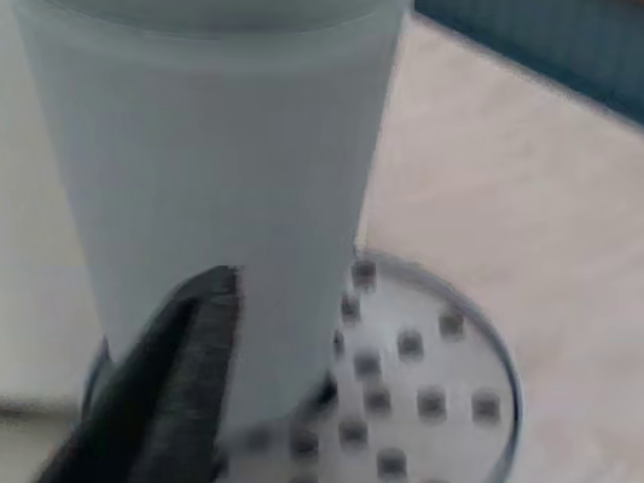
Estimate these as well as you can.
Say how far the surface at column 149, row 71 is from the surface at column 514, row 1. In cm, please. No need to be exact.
That's roughly 127cm.

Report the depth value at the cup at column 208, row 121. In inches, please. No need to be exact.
It's 5in away.

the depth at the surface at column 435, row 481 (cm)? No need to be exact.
Its depth is about 19cm.

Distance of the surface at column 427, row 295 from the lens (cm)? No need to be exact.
The depth is 25cm.

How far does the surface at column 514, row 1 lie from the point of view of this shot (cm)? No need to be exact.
I'd say 130cm.

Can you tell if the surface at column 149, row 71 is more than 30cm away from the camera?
No

